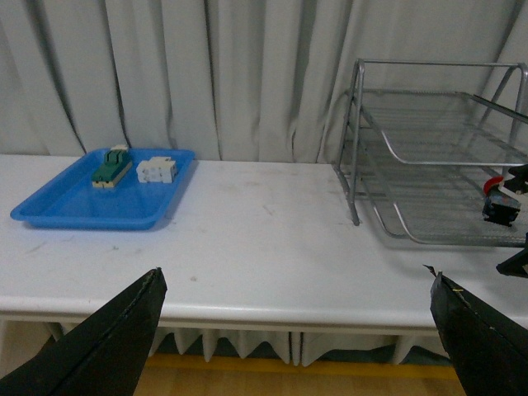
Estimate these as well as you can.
[request] Looking at the gripper, is the button located at column 497, row 202 off to its left or its right?
[reply] Right.
[request] Compute the distance along the gripper's forward axis from the finger tips to the button located at column 497, row 202. Use centimeters. Round it.
[reply] ~28 centimeters.
